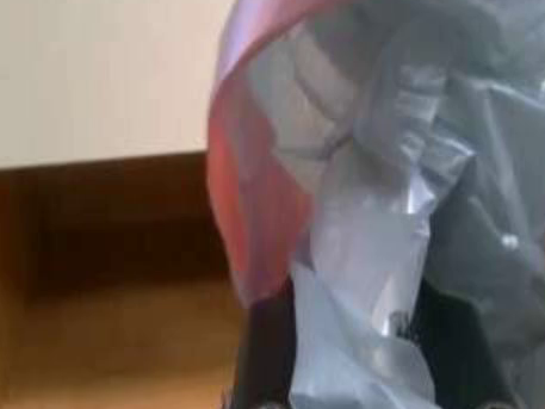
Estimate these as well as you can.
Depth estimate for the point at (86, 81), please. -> ~332 millimeters
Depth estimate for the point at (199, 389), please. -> ~514 millimeters
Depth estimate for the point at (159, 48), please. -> ~330 millimeters
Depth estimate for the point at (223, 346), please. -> ~555 millimeters
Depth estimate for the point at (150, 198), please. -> ~698 millimeters
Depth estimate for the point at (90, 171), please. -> ~671 millimeters
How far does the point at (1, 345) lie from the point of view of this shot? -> ~514 millimeters
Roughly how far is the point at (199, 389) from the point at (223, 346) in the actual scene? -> ~49 millimeters
